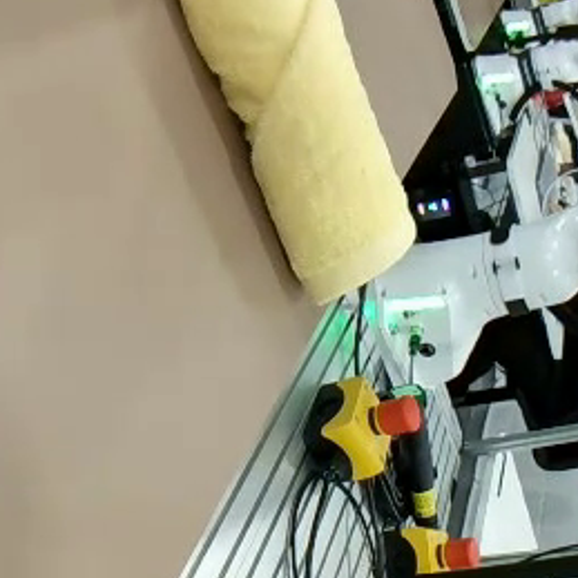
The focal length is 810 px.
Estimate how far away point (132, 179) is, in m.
0.349
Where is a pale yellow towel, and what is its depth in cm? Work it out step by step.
Location: (293, 97)
Edges: (244, 128), (361, 77)
Apparent span = √((361 - 244)² + (128 - 77)²) = 128 px
Actual span ≈ 7.1 cm
Depth = focal length · actual span / apparent span = 810 · 7.1 / 128 = 44.9 cm
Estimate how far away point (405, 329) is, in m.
1.015
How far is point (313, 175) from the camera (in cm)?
43.1
